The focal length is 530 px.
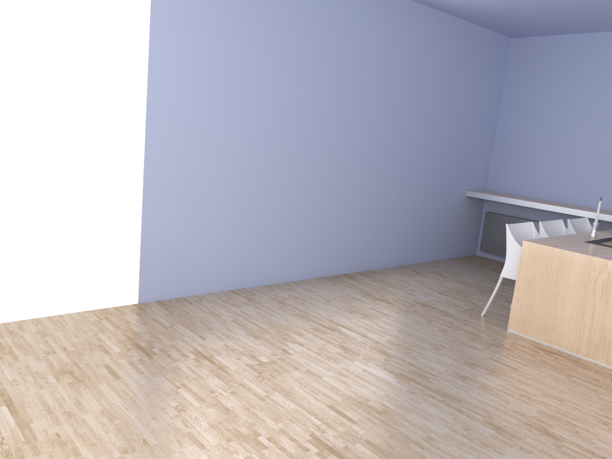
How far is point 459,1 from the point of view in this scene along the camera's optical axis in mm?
4997

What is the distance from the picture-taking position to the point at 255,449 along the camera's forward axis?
2.28 m

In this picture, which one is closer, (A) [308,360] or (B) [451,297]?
(A) [308,360]

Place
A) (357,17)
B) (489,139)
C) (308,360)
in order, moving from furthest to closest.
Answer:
(489,139) > (357,17) > (308,360)

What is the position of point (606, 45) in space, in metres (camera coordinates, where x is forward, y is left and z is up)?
(5.61, -3.18, 1.94)

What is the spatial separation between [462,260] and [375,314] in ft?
8.82

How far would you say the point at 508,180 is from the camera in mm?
6505

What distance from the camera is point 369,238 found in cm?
543

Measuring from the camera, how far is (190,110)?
385 cm

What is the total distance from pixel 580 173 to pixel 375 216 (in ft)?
7.91

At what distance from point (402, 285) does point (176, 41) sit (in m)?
2.94

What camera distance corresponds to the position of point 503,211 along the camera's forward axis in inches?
259

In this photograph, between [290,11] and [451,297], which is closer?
[290,11]

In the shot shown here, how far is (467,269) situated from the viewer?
236 inches

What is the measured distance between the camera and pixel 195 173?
3.98 m

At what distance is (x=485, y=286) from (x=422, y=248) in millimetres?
940

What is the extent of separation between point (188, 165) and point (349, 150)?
1682 millimetres

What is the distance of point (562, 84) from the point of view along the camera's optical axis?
5.97m

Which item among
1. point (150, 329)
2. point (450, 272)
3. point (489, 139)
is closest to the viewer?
point (150, 329)

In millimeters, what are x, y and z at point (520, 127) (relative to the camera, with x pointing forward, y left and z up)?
(6361, -2571, 1223)

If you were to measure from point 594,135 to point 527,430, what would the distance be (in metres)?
4.20

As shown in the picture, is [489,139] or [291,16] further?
[489,139]

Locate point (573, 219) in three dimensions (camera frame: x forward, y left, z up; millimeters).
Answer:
(5202, -2625, 97)
